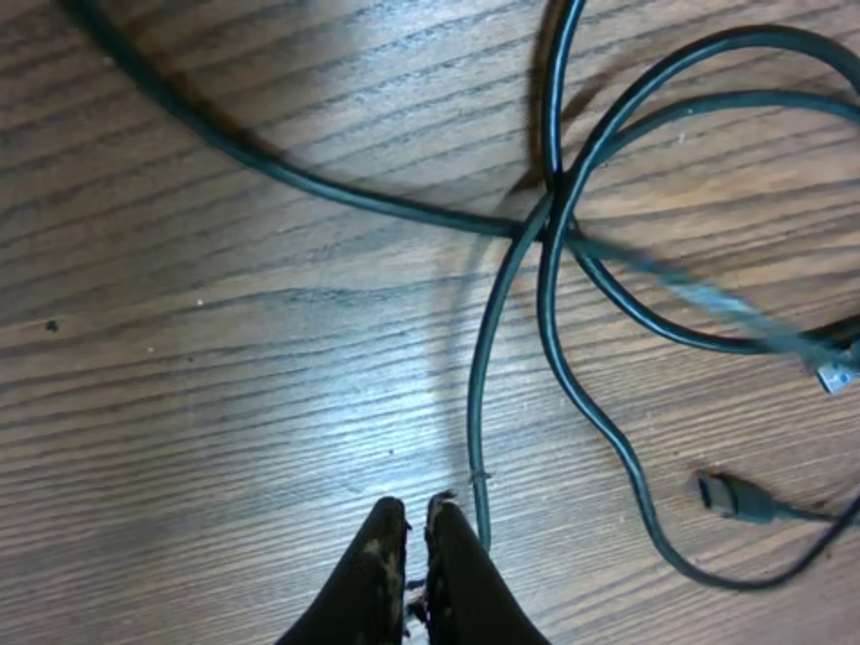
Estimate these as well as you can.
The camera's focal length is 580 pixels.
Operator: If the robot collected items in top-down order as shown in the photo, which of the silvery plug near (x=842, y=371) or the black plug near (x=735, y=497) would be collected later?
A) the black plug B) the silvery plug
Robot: A
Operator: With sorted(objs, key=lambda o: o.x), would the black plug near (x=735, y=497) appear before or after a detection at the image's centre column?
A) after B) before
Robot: A
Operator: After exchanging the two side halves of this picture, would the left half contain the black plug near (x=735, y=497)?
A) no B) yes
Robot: B
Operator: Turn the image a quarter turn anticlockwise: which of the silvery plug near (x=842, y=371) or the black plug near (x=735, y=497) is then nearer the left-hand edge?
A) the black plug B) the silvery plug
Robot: B
